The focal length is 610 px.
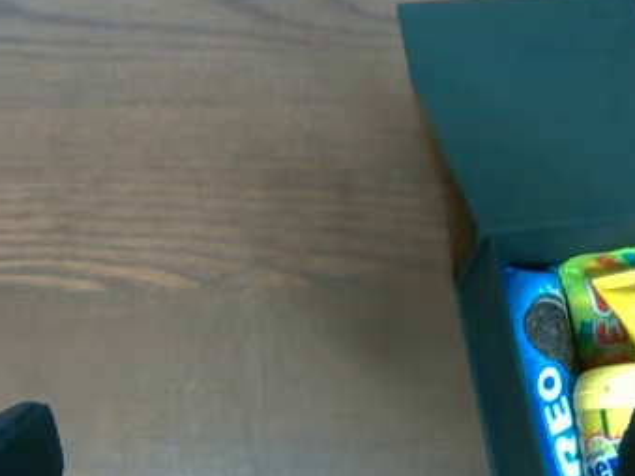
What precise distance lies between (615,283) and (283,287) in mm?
199

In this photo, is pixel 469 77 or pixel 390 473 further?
pixel 469 77

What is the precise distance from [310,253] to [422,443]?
13.6cm

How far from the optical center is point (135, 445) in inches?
14.09

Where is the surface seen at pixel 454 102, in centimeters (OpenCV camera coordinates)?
(10.0, -9.9, 43.8)

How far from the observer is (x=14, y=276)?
40.1 centimetres

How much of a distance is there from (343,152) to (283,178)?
0.155 ft

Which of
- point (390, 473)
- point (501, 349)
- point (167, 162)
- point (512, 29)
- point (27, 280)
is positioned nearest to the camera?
point (501, 349)

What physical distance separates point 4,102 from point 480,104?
1.157 ft

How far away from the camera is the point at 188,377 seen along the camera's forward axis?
0.373m

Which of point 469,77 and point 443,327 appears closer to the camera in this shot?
point 443,327

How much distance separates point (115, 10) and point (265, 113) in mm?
162

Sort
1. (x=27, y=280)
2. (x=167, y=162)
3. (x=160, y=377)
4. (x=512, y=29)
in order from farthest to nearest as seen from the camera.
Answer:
(x=512, y=29) → (x=167, y=162) → (x=27, y=280) → (x=160, y=377)

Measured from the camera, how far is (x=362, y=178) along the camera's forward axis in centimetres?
42.5

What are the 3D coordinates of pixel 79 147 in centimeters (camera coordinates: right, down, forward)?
(-17.1, -6.6, 44.0)

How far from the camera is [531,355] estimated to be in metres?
0.329

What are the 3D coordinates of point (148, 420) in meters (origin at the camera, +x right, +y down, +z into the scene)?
(-0.099, 0.108, 0.364)

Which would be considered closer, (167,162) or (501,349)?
(501,349)

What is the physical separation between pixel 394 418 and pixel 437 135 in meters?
0.181

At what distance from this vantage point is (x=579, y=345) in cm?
34.8

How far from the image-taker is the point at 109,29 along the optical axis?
485 mm

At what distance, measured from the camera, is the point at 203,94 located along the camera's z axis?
45.7 cm

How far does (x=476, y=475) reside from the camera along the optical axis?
13.66 inches
